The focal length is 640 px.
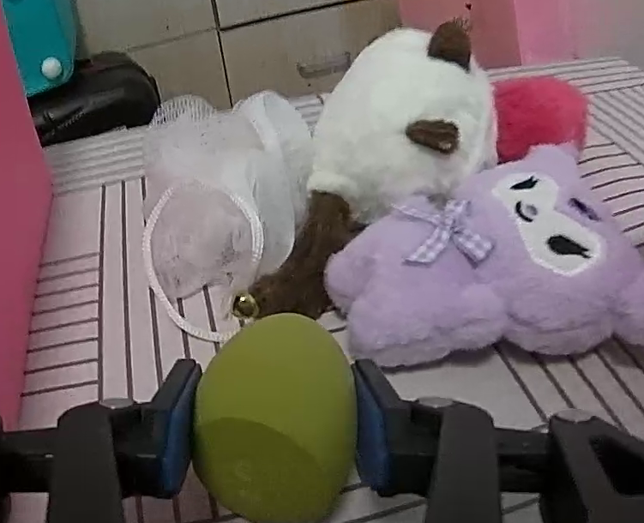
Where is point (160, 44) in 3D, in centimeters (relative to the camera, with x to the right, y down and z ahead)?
(-25.9, -35.3, 97.6)

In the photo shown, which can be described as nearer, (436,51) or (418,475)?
(418,475)

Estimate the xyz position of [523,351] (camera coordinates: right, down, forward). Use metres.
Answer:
(0.066, 0.029, 0.200)

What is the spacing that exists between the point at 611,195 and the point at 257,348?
19.7cm

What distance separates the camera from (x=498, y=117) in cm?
26.6

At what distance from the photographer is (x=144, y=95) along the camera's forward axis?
817 mm

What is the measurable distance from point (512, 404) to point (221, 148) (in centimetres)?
13.2

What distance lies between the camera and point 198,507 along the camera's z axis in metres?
0.162

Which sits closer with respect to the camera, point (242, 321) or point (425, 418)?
point (425, 418)

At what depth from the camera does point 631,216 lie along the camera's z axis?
25.4 cm

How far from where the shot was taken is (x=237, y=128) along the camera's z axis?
8.96 inches

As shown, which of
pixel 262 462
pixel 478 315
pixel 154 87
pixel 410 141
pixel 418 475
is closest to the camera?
pixel 418 475

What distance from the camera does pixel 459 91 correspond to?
0.224 metres

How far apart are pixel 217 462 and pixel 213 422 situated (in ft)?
0.034

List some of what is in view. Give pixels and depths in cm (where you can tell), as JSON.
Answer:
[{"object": "white mesh pouch", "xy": [219, 194]}, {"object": "green egg-shaped sponge", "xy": [275, 434], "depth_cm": 12.8}, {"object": "red fluffy ball", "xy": [541, 108], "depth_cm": 26.5}, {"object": "purple plush", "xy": [511, 262], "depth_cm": 18.6}]

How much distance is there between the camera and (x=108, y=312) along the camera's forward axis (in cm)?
22.9

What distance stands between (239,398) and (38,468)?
0.051 metres

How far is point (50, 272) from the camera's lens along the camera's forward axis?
0.252 meters
